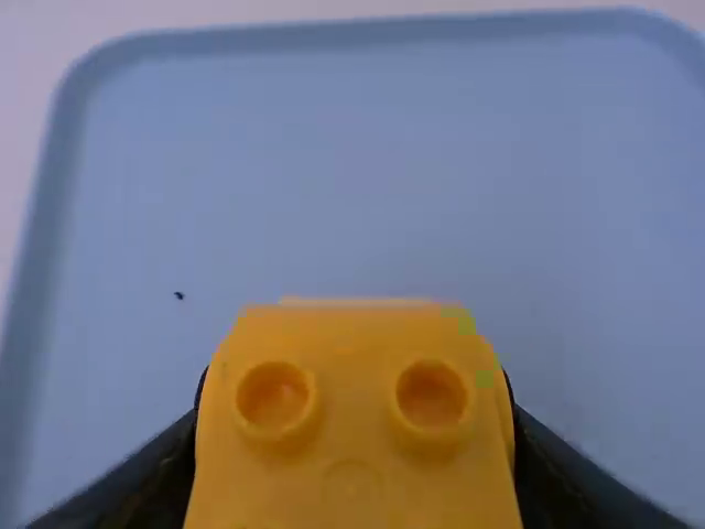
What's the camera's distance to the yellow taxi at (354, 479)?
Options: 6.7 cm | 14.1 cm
6.7 cm

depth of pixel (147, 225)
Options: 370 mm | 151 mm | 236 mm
151 mm

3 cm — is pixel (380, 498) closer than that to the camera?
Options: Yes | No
No

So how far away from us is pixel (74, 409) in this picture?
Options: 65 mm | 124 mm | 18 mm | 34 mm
124 mm

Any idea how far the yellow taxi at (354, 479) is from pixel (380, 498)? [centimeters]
0.5 cm

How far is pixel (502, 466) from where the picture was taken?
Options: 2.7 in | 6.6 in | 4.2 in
2.7 in

